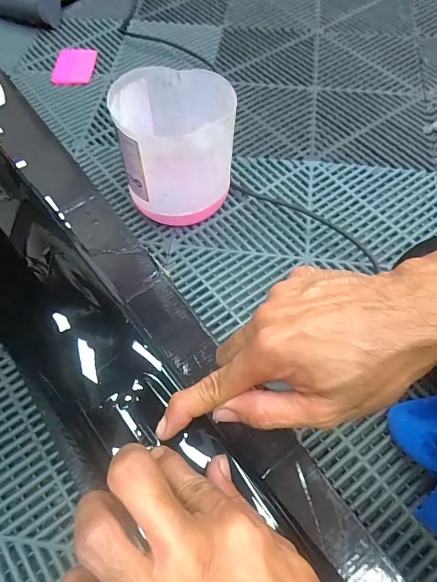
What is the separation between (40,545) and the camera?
0.411 meters

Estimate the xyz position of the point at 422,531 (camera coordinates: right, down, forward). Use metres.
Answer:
(0.209, 0.248, 0.413)

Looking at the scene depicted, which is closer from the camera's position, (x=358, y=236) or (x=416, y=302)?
(x=416, y=302)

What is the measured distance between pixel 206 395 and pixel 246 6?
1033 mm

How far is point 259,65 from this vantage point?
2.824 feet

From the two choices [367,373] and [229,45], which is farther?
[229,45]

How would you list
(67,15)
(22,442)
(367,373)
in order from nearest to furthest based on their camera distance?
1. (367,373)
2. (22,442)
3. (67,15)

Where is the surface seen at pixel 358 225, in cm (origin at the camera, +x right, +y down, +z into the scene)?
(20.9, -9.6, 63.1)

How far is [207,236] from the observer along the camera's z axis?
24.48 inches

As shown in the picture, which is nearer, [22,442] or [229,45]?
[22,442]

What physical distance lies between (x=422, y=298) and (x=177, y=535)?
16.7 centimetres

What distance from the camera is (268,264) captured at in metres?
0.592

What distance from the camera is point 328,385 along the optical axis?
8.38 inches

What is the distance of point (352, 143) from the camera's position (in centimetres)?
72.2

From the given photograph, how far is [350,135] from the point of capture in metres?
0.735

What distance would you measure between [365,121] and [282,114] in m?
0.146

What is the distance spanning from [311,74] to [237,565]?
0.869 metres

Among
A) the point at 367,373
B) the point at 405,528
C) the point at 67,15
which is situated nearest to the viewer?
the point at 367,373

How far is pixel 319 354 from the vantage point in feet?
0.707

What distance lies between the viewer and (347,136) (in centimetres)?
73.3

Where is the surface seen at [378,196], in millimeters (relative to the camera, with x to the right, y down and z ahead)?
(248, -144, 659)

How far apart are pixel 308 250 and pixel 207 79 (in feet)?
0.865

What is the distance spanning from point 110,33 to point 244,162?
1.640 ft
